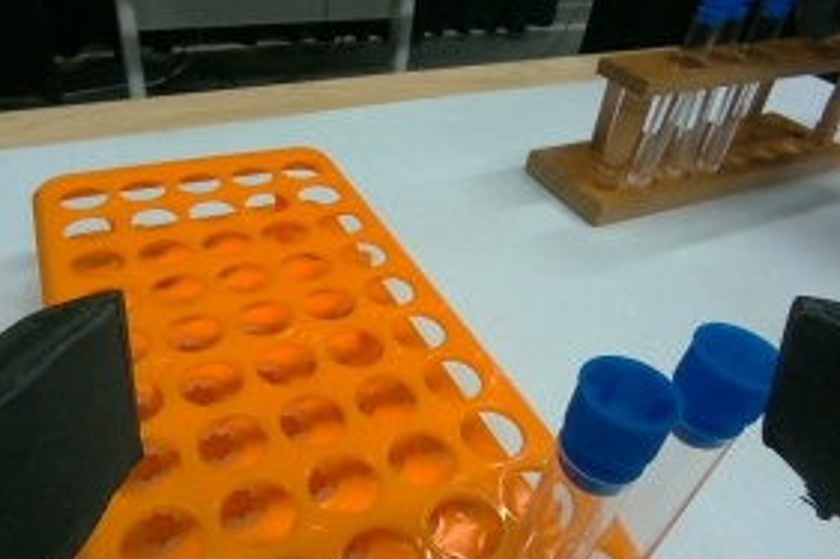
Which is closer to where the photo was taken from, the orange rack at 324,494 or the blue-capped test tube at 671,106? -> The orange rack
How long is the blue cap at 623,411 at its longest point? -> 0.9 inches
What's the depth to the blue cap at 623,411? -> 4.1 inches
